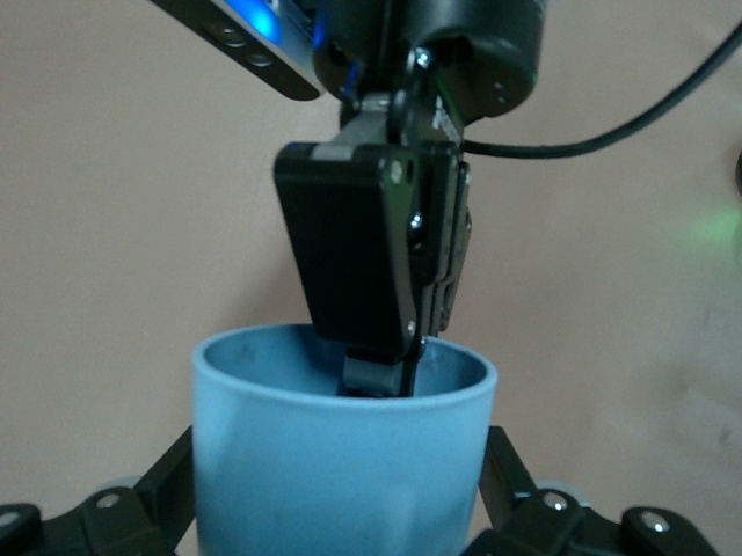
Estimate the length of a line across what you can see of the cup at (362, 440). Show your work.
Real size ≈ 7.8 cm
Edge pixels: (194, 440), (485, 440)
Size in pixels = 485 - 194 = 291 px
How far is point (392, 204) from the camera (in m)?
0.12
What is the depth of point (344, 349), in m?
0.17
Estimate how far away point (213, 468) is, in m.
0.11
